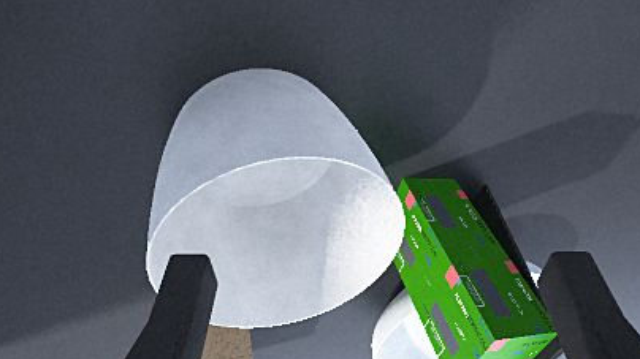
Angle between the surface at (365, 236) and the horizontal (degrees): 87
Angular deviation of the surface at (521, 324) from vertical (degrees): 0
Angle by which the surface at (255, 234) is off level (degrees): 81
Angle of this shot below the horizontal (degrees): 46
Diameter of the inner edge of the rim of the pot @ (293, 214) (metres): 0.127
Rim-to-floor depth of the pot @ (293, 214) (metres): 0.092
